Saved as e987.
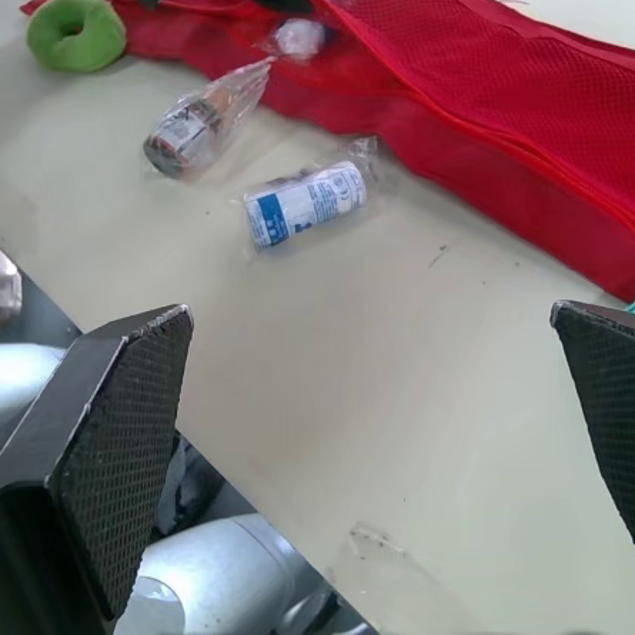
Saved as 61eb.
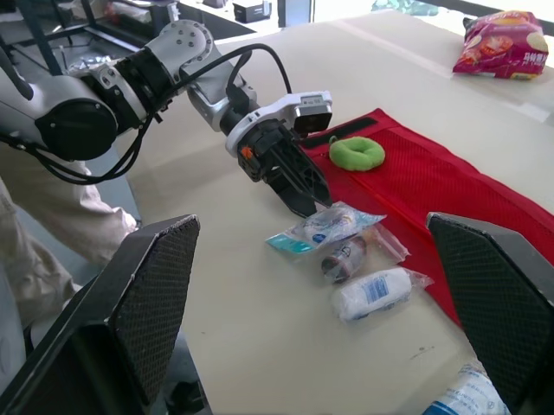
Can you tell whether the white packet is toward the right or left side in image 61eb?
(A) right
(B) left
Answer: (A) right
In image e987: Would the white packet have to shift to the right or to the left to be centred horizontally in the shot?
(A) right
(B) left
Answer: (A) right
